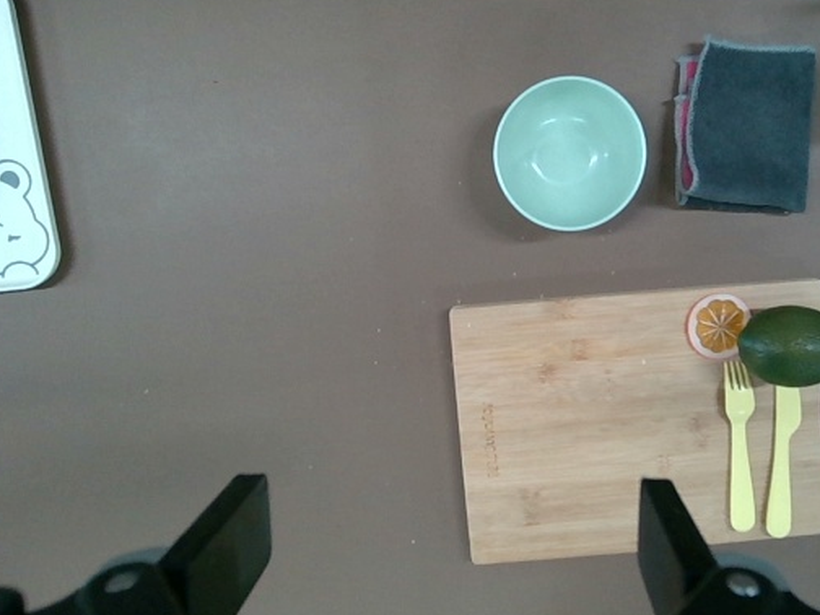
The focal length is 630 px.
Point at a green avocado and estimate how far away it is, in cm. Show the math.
Location: (793, 344)
Opposite edges: (793, 306), (793, 386)
Size in pixels = 386 - 306 = 80 px
Real size ≈ 6.4 cm
Depth = focal length × real size / size in pixels = 630 × 6.4 / 80 = 50.4 cm
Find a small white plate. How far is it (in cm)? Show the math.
Location: (18, 244)
Opposite edges: (18, 30), (18, 288)
Size in pixels = 288 - 30 = 258 px
Real size ≈ 21.8 cm
Depth = focal length × real size / size in pixels = 630 × 21.8 / 258 = 53.2 cm
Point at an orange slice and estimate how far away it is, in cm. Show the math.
Location: (716, 319)
Opposite edges: (704, 355), (726, 295)
Size in pixels = √((726 - 704)² + (355 - 295)²) = 64 px
Real size ≈ 5.5 cm
Depth = focal length × real size / size in pixels = 630 × 5.5 / 64 = 54.1 cm
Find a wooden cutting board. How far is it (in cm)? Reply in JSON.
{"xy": [586, 392], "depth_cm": 55.4}
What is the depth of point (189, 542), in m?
0.118
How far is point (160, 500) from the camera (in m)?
0.571
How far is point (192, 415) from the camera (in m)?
0.563
